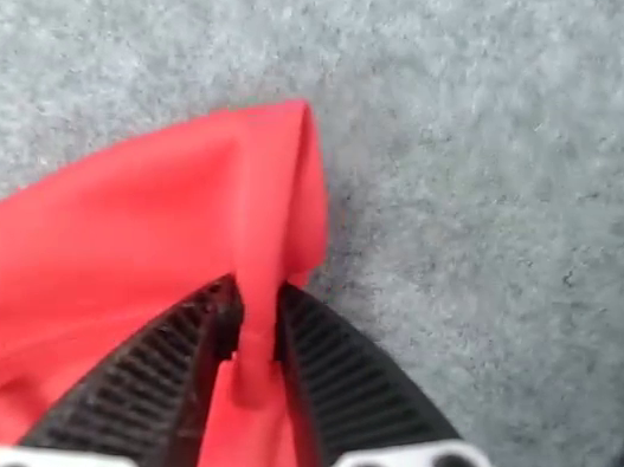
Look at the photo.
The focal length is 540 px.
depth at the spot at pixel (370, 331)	6.2 inches
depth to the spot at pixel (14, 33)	5.2 inches
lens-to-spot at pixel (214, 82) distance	5.4 inches
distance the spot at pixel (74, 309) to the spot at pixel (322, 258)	2.7 inches
